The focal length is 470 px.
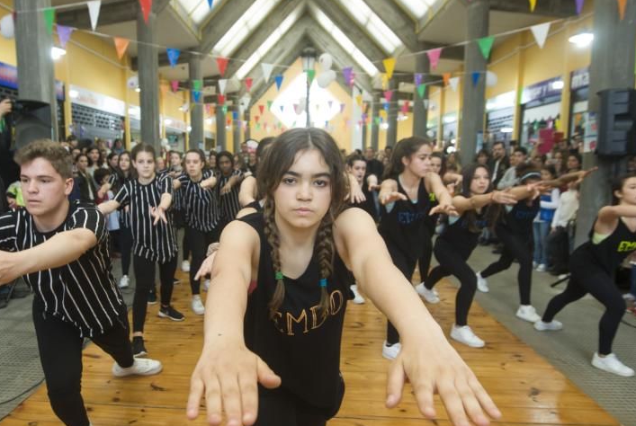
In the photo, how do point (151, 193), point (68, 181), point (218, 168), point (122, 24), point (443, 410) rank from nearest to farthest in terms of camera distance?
point (68, 181)
point (443, 410)
point (151, 193)
point (218, 168)
point (122, 24)

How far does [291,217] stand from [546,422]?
2.24 meters

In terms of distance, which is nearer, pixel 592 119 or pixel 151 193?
pixel 151 193

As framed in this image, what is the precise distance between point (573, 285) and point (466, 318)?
2.80 feet

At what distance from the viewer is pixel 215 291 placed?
1.17 meters

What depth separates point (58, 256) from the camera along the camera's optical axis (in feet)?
4.98

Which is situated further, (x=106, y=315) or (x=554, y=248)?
(x=554, y=248)

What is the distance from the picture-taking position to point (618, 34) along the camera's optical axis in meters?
6.02

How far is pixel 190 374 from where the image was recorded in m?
3.19

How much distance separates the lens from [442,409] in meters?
2.79

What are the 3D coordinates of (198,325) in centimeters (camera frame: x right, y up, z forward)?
(-112, -106, 421)

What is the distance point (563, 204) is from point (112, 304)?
621 cm

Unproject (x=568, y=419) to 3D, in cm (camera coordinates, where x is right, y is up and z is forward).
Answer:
(143, -119, 279)

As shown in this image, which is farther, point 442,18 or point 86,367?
point 442,18

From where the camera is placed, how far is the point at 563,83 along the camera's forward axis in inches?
509

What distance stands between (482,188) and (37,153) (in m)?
3.82

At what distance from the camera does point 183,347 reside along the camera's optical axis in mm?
3674

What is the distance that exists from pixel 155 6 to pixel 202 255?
833cm

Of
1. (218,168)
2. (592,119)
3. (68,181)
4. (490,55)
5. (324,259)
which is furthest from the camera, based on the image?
(490,55)

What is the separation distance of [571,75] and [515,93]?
9.54ft

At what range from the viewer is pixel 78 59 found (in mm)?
12604

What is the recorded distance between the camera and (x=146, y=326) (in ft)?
13.6

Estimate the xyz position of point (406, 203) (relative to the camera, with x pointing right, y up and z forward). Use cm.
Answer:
(63, 6, 351)
